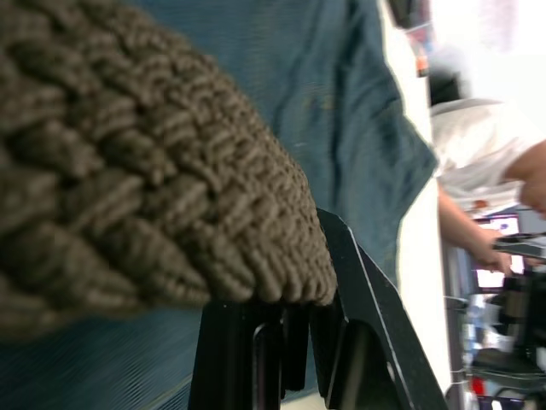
Not the pixel distance, the real one: how far is the point at (165, 260) from the woven strap at (128, 180)?
Answer: 12 millimeters.
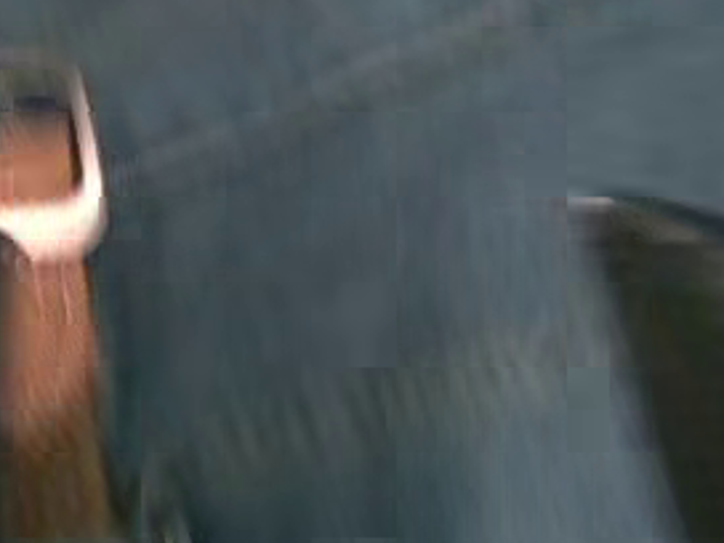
Not the pixel distance, the real one: how far is the point at (238, 437) from the point at (459, 89)?
[a] 83 millimeters
[b] 136 millimeters
[c] 50 millimeters
Answer: a
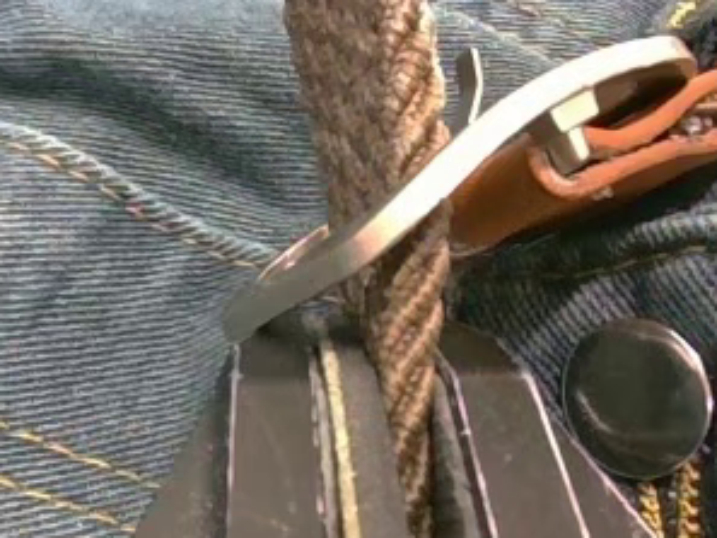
Not the pixel distance, the real one: how far is the dark metal button at (640, 399) from the braided belt at (365, 83)?
[a] 145 millimeters
[b] 41 millimeters
[c] 77 millimeters
[d] 275 millimeters
Answer: b
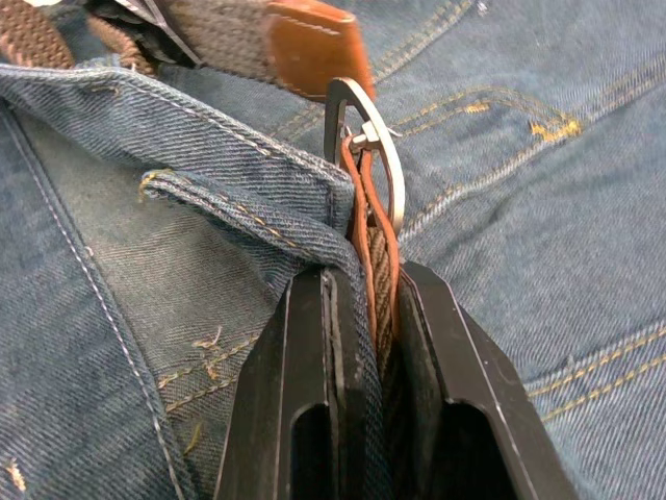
Not the pixel distance, the real one: how far is the silver buckle at (367, 129) from the point at (28, 246)?
[a] 27 millimeters
[b] 119 millimeters
[c] 57 millimeters
Answer: b
